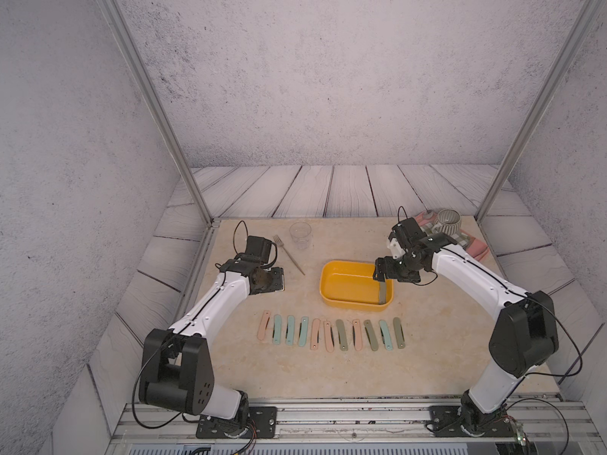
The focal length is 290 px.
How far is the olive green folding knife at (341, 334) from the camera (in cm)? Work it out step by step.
Endpoints: (338, 318), (344, 351)
True size ≈ 10.3 cm
Size in pixels = √((344 - 338)² + (351 - 318)²) = 34 px
Depth = focal length · true size / size in pixels = 290 · 10.3 / 34 = 87.9 cm
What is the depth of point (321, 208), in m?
1.243
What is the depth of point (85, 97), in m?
0.644
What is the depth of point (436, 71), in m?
0.839
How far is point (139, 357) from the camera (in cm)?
82.7
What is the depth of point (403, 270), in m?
0.753
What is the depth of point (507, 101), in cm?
90.5
